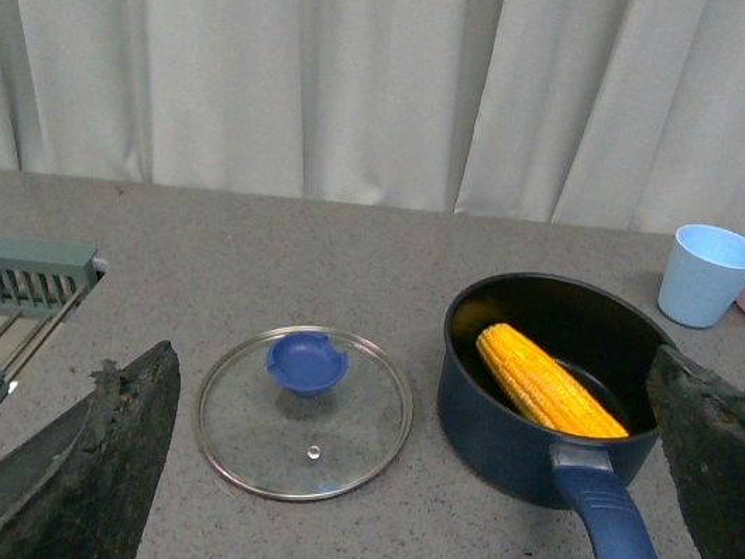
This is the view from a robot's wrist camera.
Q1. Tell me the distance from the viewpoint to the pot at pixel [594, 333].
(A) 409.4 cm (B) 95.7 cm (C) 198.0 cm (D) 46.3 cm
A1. (D)

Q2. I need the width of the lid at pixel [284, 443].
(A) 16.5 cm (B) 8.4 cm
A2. (A)

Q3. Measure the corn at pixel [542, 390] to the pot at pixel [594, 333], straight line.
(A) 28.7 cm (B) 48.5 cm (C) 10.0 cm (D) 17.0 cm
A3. (C)

